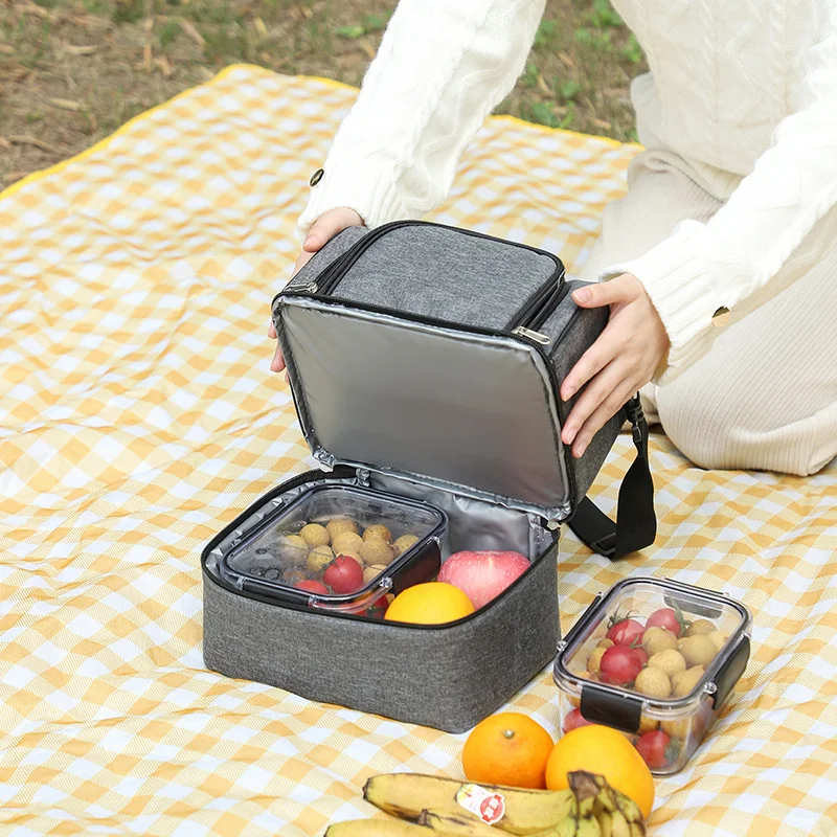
Prompt: Width of the gray insulated lunch bag located at column 436, row 438 please. I need it in m. Digits only.
Response: 0.26

Prompt: Width of the open bag lid located at column 428, row 378 please. I need it in m. Digits only.
Response: 0.25

Prompt: How far does the gray insulated lunch bag located at column 436, row 438 lie from the point of view of this shot (m)? Digits only.
Response: 1.50

Prompt: Measure the strap buckle located at column 636, row 420 for me, longest side. I need it in m. Digits only.
Response: 0.04

Prompt: How long is the orange fruit located at column 603, row 763 in reality (m)? Digits only.
Response: 0.07

